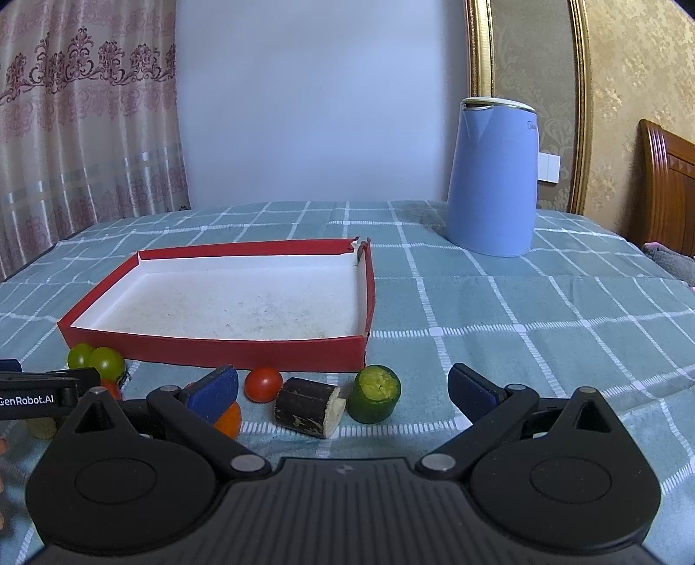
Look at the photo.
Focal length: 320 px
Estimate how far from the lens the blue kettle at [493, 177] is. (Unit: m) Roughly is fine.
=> 0.40 metres, roughly.
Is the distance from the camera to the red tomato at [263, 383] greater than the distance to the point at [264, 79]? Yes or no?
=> no
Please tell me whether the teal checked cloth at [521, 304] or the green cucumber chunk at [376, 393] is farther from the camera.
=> It's the teal checked cloth.
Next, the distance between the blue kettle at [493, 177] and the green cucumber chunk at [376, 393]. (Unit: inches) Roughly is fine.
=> Straight line: 14 inches.
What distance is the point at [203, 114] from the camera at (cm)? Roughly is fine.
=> Roughly 114 centimetres from the viewpoint.
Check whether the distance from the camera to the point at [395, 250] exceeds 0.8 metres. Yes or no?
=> no
